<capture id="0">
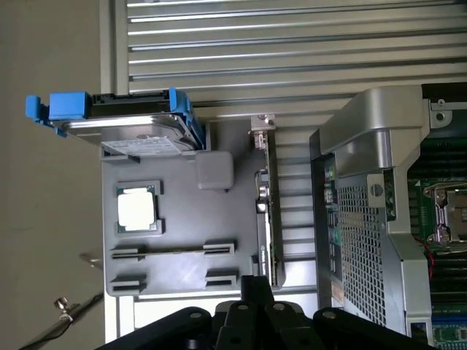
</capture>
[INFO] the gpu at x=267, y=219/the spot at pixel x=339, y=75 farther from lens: The spot at pixel x=339, y=75
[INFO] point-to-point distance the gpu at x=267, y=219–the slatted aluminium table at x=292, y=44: 240 millimeters
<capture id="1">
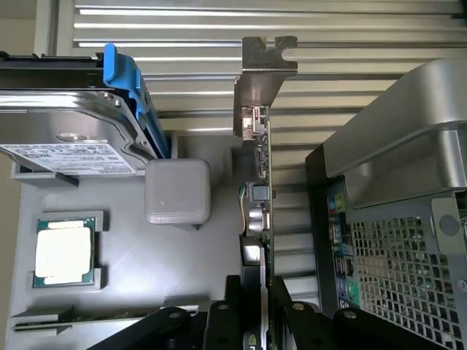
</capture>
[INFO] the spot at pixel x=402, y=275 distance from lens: 162 millimeters
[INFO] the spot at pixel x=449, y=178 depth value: 123 millimeters
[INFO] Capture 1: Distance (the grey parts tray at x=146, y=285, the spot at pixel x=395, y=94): 228 millimeters
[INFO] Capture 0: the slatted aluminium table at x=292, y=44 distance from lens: 372 millimeters
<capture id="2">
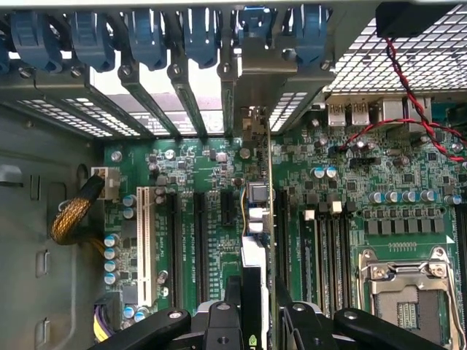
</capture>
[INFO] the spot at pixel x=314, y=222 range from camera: 220 millimeters
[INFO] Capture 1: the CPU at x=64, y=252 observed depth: 229 millimeters
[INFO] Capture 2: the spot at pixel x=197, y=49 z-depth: 106 millimeters
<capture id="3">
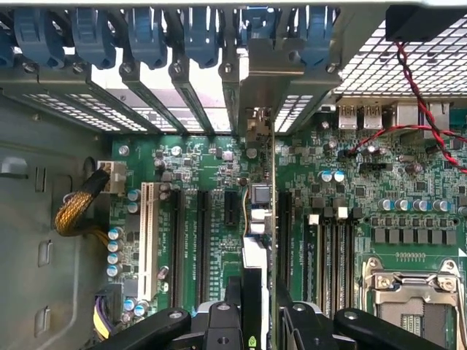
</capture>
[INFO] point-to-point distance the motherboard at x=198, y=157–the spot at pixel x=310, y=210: 96 millimeters
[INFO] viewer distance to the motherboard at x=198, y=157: 224 millimeters
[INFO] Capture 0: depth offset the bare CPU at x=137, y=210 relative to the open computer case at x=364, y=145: 113 millimeters
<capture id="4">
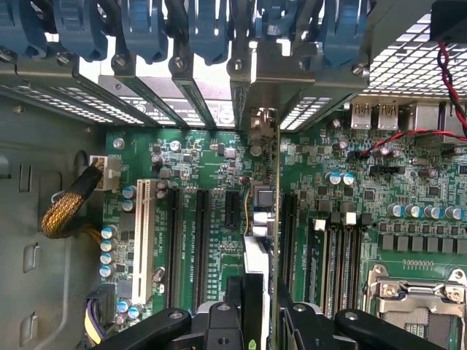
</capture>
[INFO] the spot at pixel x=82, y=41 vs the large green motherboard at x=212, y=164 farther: The large green motherboard at x=212, y=164
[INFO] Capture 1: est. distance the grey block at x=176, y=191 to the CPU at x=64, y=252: 163 millimeters
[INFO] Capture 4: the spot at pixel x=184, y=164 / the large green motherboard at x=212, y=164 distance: 20 millimeters
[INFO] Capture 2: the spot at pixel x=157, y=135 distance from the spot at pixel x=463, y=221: 246 millimeters
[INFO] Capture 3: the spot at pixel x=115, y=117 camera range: 174 millimeters
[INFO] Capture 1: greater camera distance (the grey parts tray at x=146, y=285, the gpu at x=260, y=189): The grey parts tray
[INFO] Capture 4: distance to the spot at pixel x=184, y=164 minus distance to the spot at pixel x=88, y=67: 107 millimeters
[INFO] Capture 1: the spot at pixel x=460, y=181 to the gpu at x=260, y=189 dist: 85 millimeters
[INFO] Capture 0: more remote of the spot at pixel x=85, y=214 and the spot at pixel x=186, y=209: The spot at pixel x=85, y=214
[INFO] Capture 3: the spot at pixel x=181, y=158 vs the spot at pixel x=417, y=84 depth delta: 58 millimeters
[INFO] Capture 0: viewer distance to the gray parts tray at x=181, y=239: 348 millimeters
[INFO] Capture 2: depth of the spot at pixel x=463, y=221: 221 millimeters
